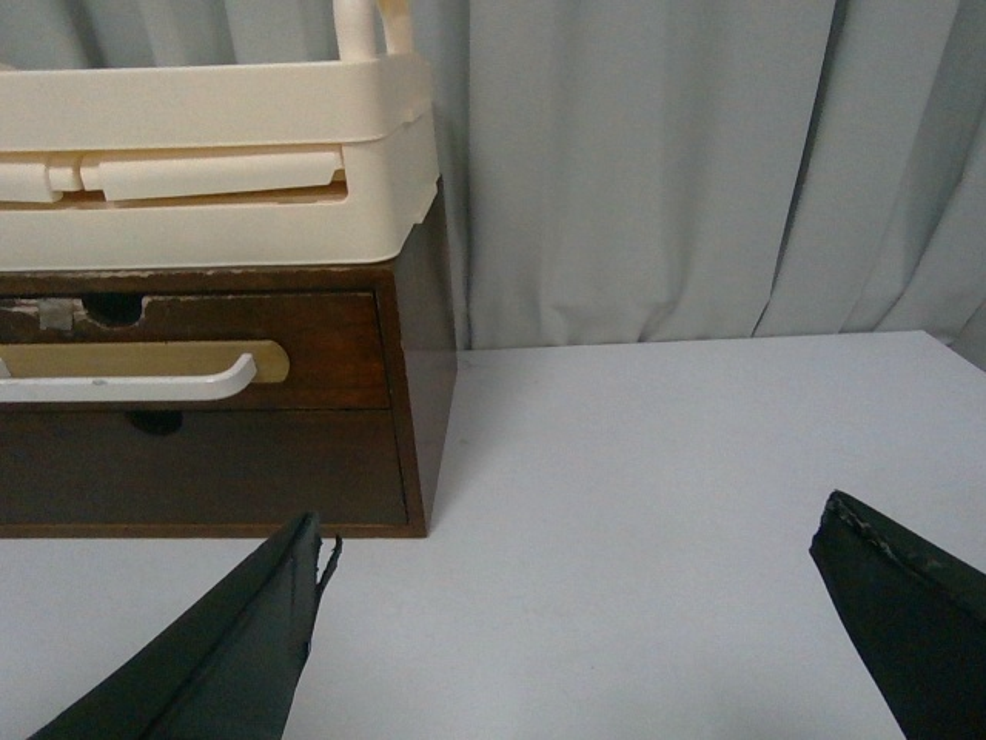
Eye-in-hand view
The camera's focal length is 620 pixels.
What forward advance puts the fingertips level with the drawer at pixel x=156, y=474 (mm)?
262 millimeters
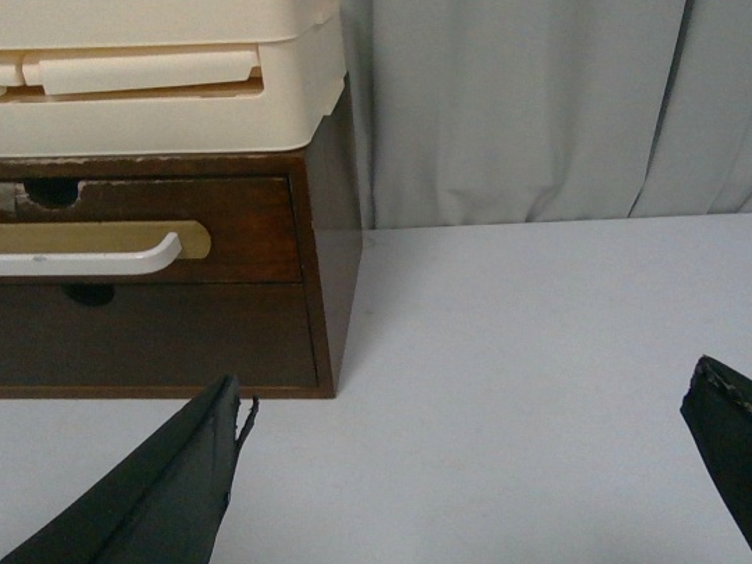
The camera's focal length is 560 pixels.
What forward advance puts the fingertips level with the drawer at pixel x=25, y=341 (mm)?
262 millimeters
